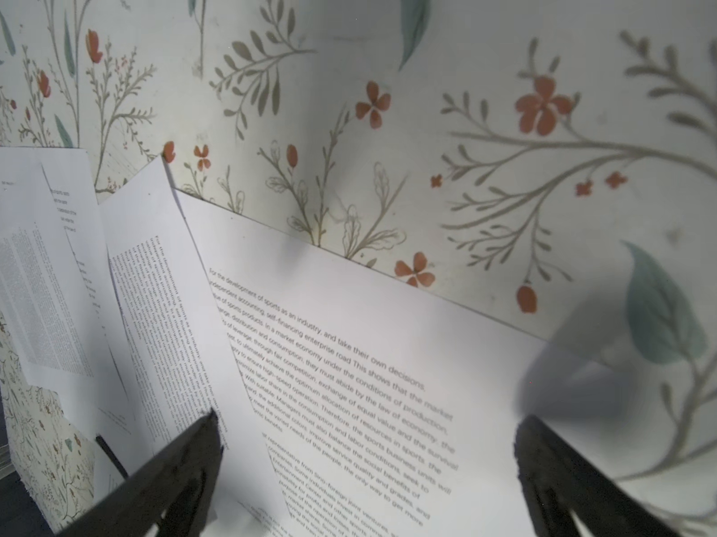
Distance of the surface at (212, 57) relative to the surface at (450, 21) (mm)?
About 99 mm.

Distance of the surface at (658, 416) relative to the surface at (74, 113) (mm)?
About 313 mm.

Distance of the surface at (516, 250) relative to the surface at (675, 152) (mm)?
About 39 mm.

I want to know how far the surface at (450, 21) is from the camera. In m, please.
0.081 m or so.

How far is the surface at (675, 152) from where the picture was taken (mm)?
Its depth is about 65 mm.

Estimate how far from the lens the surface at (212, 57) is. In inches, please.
5.0 in or so.

